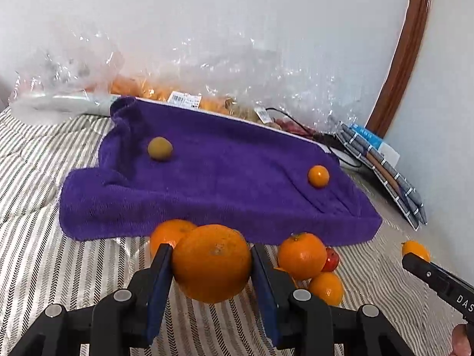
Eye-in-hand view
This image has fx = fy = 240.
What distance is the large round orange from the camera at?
Roughly 10.4 centimeters from the viewpoint.

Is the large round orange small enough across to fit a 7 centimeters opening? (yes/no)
Yes.

